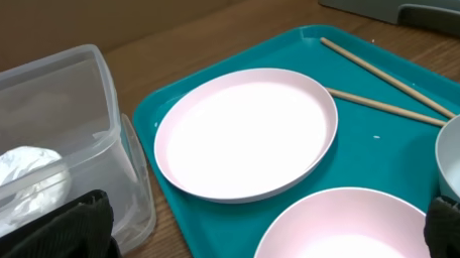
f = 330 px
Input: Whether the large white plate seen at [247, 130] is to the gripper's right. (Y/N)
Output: N
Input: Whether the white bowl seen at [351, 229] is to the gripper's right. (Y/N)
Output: Y
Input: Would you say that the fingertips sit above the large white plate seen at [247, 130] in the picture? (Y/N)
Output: N
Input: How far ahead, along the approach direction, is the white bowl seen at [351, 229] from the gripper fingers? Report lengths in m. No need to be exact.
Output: roughly 0.09 m
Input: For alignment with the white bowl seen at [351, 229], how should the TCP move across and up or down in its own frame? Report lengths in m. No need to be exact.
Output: right 0.06 m; down 0.11 m
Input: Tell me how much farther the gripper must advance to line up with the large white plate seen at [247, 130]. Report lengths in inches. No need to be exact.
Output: roughly 9 in
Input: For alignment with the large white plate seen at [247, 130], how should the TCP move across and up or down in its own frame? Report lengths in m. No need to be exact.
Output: left 0.02 m; down 0.12 m
